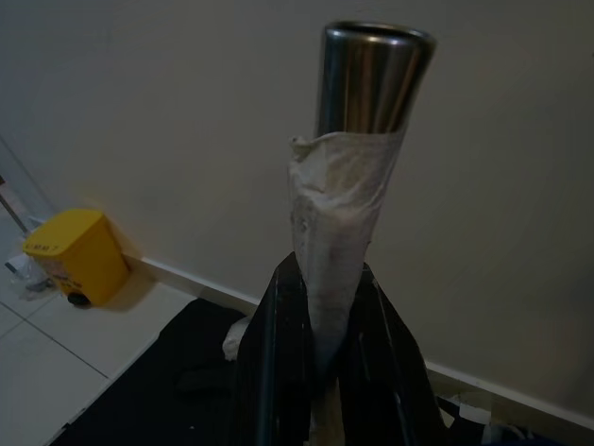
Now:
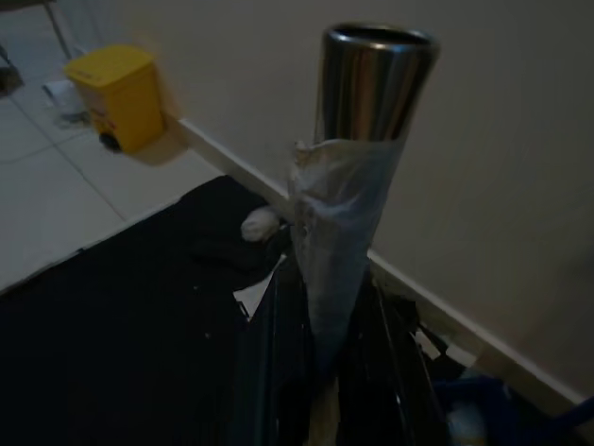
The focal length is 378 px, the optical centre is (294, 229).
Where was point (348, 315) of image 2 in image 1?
on the gripper
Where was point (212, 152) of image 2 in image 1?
[178, 281]
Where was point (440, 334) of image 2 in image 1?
[449, 397]
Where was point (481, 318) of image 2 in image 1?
[477, 370]
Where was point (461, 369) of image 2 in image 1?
[481, 429]
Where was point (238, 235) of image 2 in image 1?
[221, 357]
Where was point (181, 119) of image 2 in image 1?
[143, 258]
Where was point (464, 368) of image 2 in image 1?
[483, 427]
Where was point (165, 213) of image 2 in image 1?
[146, 356]
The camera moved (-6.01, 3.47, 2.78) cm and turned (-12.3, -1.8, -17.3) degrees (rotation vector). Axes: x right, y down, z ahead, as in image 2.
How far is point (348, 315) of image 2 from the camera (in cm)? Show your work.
Same point in image 1: it moves with the camera, so can't triangulate
Depth by eye ≈ 6.9 cm
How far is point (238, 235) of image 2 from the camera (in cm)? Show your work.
Same point in image 1: (221, 357)
Lens distortion: small
Without the rotation = (221, 357) rotated by (12.3, 1.8, 17.3) degrees = (215, 248)
Shift in x = 215 - 238 = -23 px
Pixels from centre = 215 - 294 = -79 px
Depth = (focal length * move right - pixels from centre * move ahead) / shift = (378 * (-6.01) - (-79) * 2.78) / (-23) = (-2271.78 - (-219.62)) / (-23) = -2052.16 / (-23) = 89.2 cm
